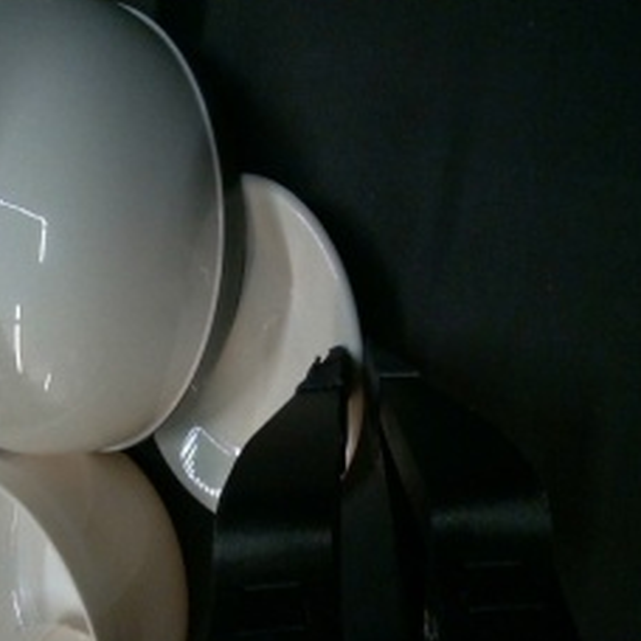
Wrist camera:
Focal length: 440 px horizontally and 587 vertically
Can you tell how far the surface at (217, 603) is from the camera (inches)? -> About 2.8 in.
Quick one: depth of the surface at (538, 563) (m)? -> About 0.069 m.
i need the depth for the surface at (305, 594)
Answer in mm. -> About 70 mm.
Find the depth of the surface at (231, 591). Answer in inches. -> About 2.8 in.
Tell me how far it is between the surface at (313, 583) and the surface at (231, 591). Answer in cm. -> About 1.3 cm.
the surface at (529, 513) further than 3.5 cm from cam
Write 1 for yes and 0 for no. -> 1
